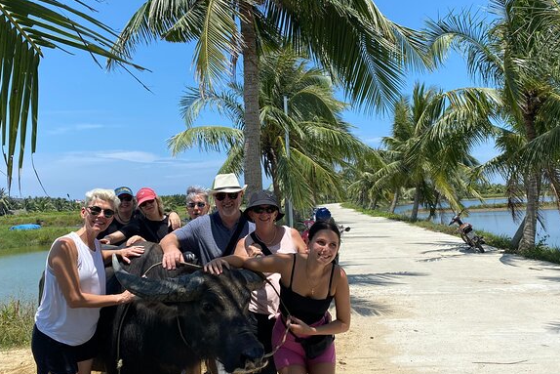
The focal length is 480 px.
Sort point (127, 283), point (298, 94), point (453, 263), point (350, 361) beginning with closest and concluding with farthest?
1. point (127, 283)
2. point (350, 361)
3. point (453, 263)
4. point (298, 94)

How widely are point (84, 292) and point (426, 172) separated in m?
26.8

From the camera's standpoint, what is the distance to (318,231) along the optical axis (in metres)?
3.32

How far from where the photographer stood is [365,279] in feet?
37.9

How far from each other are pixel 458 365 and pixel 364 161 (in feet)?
37.6

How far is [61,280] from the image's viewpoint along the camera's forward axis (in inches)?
116

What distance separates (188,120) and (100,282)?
10.8m

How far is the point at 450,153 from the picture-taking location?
15.7m

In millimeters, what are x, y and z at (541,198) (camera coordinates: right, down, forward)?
(10144, 451, 18667)

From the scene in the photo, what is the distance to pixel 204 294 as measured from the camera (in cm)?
312

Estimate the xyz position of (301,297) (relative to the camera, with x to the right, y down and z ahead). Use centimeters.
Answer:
(15, 76, 334)

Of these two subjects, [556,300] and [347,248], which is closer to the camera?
[556,300]

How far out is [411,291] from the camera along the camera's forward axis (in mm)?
10056

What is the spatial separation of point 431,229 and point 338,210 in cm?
4145

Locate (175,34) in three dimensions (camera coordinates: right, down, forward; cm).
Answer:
(-213, -309, 981)

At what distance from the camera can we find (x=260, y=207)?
11.9 ft

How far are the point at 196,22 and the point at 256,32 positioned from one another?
123 centimetres

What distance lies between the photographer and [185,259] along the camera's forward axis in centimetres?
371

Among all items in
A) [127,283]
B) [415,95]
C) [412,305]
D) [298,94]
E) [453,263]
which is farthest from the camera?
[415,95]

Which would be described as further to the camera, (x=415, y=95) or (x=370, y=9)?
(x=415, y=95)

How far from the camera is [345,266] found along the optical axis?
14266 mm

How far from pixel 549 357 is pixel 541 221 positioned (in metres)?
11.7
